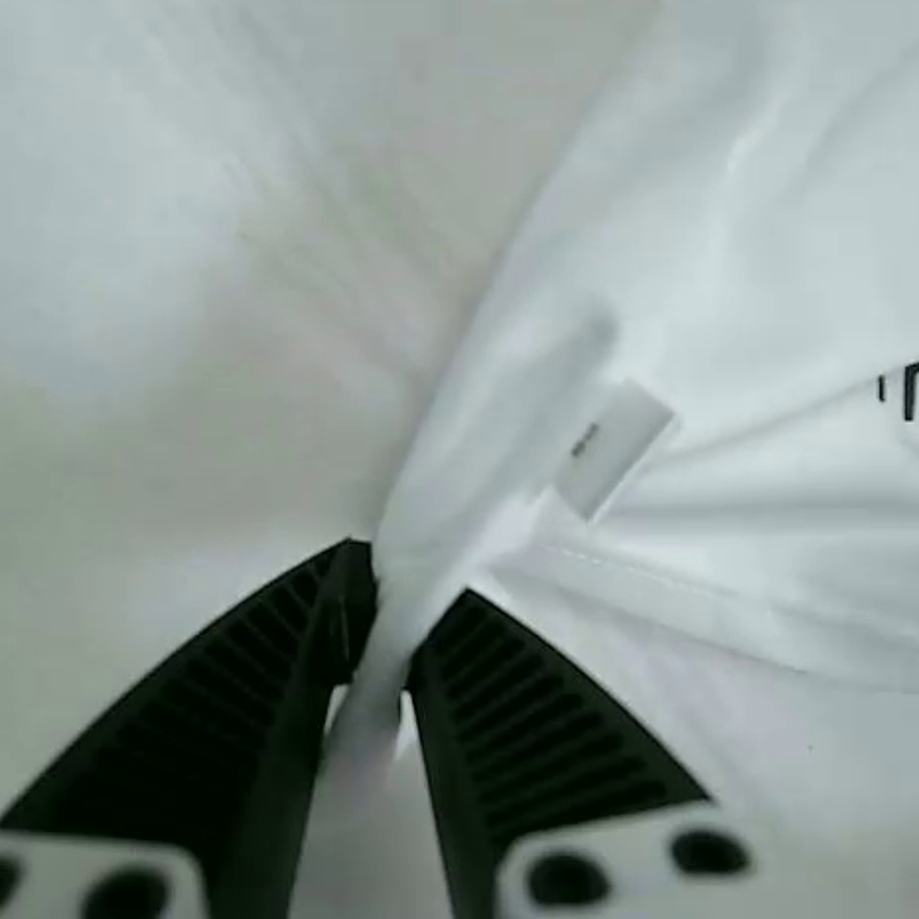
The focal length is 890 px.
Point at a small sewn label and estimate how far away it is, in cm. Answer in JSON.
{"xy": [610, 444], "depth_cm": 15.3}
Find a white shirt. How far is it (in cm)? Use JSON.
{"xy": [744, 231], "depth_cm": 15.1}
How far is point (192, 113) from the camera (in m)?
0.154
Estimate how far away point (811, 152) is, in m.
0.147
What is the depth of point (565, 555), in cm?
16.7
